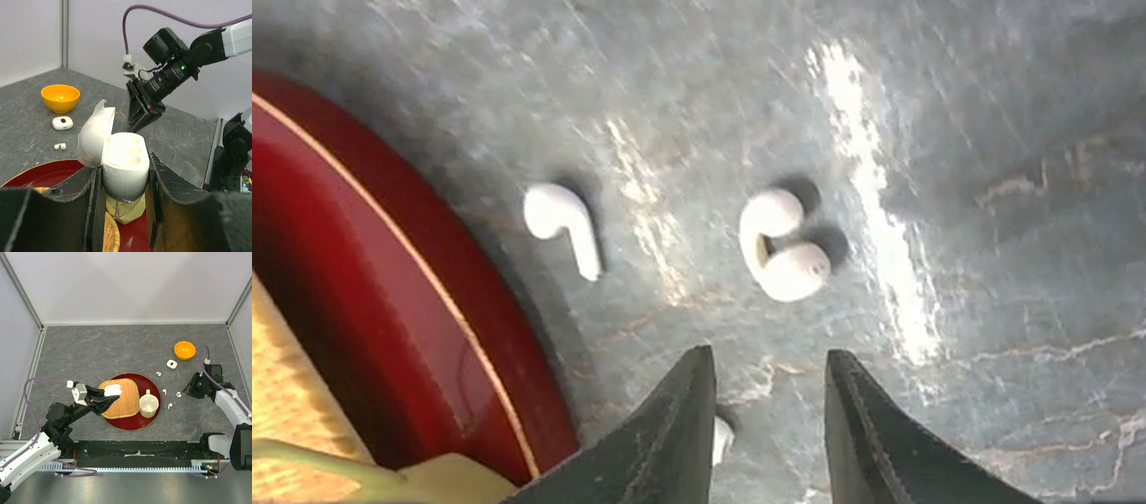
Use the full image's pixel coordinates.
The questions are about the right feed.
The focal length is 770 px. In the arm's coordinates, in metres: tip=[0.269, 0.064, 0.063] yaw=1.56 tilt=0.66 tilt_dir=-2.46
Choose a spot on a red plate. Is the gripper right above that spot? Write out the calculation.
Red plate: pixel (372, 269)
Spot straight below the gripper: (864, 272)
Gap right in the picture ~ -0.187 m
Gap up in the picture ~ -0.030 m
Picture right, in the arm's axes = (cos(yaw), sin(yaw)) = (cos(1.56), sin(1.56)) = (0.011, 1.000)
Picture up, in the arm's axes = (-sin(yaw), cos(yaw)) = (-1.000, 0.011)
Move = gap right * picture right + gap up * picture up = -0.187 * (0.011, 1.000) + (-0.030) * (-1.000, 0.011) = (0.028, -0.187) m
New position = tip + move = (0.269, 0.064) + (0.028, -0.187) = (0.297, -0.123) m
Distance to move = sqrt(0.028**2 + (-0.187)**2) = 0.189 m
Lined up (within 0.02 m)? 0.189 >= 0.02, so no
